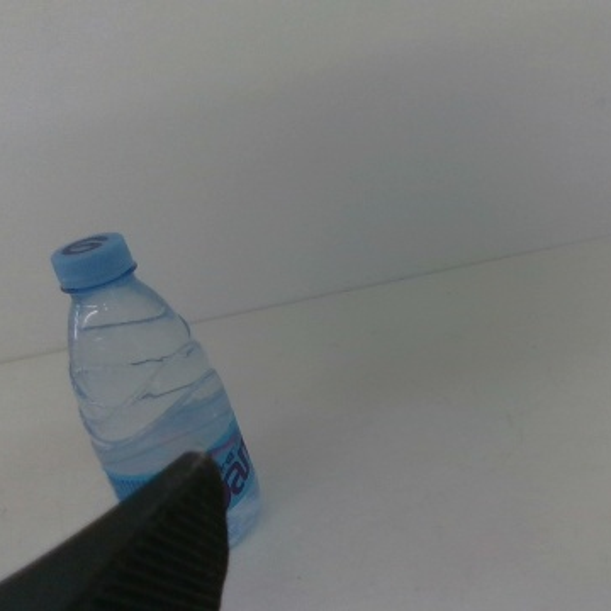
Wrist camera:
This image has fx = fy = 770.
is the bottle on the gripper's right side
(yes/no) no
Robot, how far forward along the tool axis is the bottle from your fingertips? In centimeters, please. approx. 20.2 centimetres
